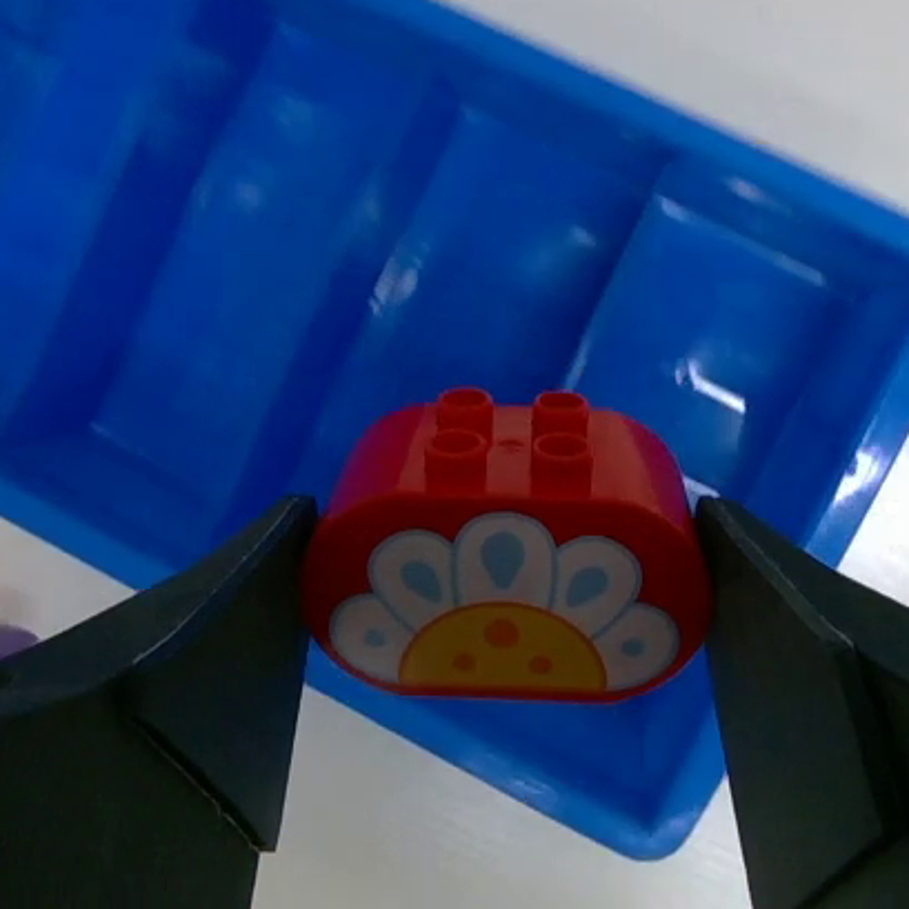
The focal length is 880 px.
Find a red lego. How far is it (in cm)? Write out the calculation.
Location: (503, 552)
Endpoints: (315, 538), (699, 550)
Size in pixels = sqrt((699 - 315)^2 + (550 - 538)^2) = 384 px
Real size: about 5.6 cm
Depth = focal length * real size / size in pixels = 880 * 5.6 / 384 = 12.8 cm
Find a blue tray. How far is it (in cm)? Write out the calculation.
Location: (167, 196)
Endpoints: (237, 522), (466, 18)
Size in pixels = sqrt((466 - 237)^2 + (522 - 18)^2) = 554 px
Real size: about 18.5 cm
Depth = focal length * real size / size in pixels = 880 * 18.5 / 554 = 29.4 cm
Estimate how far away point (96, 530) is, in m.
0.263
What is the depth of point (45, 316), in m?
0.291
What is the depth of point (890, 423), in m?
0.240
